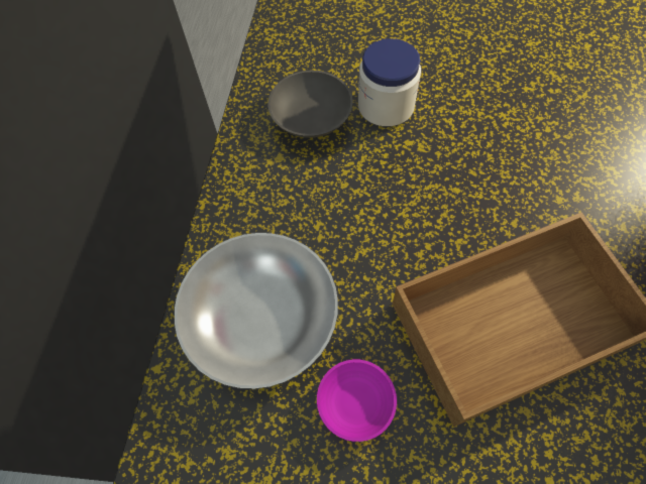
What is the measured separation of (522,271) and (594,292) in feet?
0.281

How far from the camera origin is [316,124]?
0.759 meters

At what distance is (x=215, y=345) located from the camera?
0.607 metres

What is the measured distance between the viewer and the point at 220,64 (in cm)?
169.1

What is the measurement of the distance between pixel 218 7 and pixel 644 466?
5.857 ft

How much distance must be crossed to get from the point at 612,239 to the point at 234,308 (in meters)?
0.483

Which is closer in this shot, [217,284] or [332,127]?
[217,284]

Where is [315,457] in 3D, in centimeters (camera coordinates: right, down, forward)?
(-0.8, 23.1, 56.0)

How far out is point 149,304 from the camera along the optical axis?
3.815ft

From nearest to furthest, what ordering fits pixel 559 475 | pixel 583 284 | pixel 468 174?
pixel 559 475
pixel 583 284
pixel 468 174

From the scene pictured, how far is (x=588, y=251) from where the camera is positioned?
62.7 centimetres

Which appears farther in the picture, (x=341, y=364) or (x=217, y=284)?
(x=217, y=284)

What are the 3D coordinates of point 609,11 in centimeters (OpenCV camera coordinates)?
(46.5, -37.5, 84.9)

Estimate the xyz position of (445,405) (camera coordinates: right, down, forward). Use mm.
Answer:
(134, 179, 570)

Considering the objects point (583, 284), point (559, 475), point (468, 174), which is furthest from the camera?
point (468, 174)

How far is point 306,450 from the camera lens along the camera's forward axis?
1.848 feet

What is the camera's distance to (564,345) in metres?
0.603

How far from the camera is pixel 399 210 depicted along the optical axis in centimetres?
69.4

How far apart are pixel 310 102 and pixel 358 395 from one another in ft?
1.412

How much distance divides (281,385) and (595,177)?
0.498m

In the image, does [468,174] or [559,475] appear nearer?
[559,475]

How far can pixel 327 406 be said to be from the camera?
0.572m

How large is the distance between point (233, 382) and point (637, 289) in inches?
17.80
